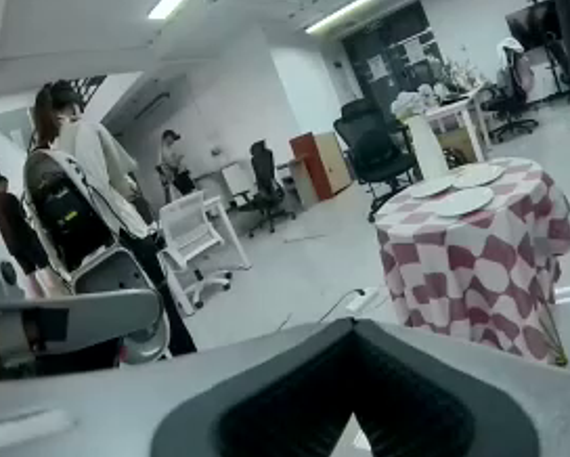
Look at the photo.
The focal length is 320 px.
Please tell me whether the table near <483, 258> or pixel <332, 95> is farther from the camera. Given the table near <483, 258> and pixel <332, 95>, the farther one from the lens is pixel <332, 95>.
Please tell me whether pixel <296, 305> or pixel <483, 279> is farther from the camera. Given pixel <296, 305> and pixel <483, 279>, the farther one from the lens is pixel <296, 305>.
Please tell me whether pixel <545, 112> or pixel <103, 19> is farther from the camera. Given pixel <545, 112> and pixel <103, 19>, the farther one from the lens is pixel <545, 112>.
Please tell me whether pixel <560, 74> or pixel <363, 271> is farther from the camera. Given pixel <560, 74> and pixel <363, 271>, the farther one from the lens is pixel <560, 74>.
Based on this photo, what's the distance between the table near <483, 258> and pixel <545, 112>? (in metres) The distance from the table near <483, 258> to pixel <545, 112> is 4.60 m.
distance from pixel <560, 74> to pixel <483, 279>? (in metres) Pixel <483, 279> lies at a distance from pixel <560, 74> of about 5.23 m.
